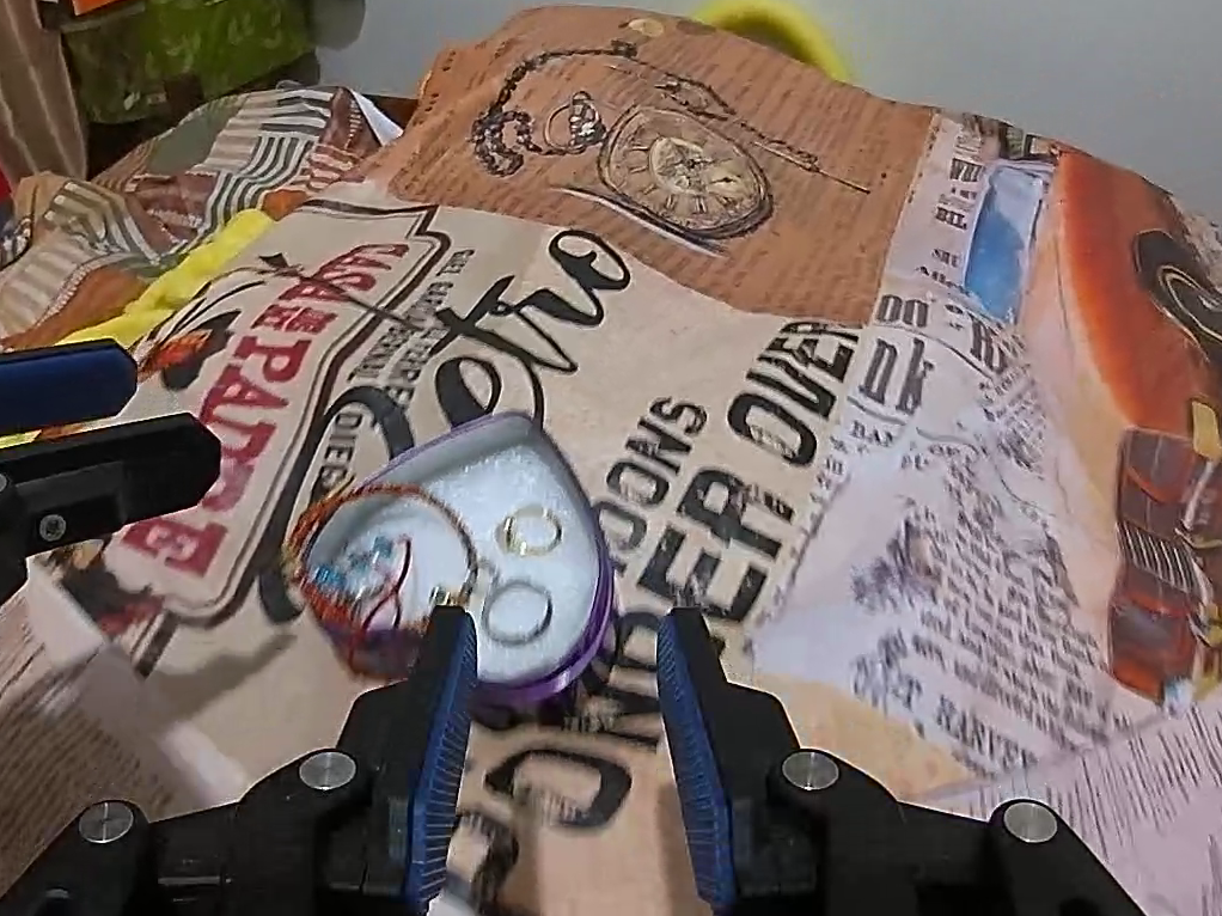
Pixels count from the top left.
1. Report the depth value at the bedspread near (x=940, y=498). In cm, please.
Maybe 27.0 cm.
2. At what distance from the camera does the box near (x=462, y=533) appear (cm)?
Estimated at 24.4 cm.
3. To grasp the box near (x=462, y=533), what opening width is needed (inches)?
My estimate is 3.8 in.
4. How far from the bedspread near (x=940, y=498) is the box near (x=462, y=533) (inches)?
My estimate is 7.4 in.
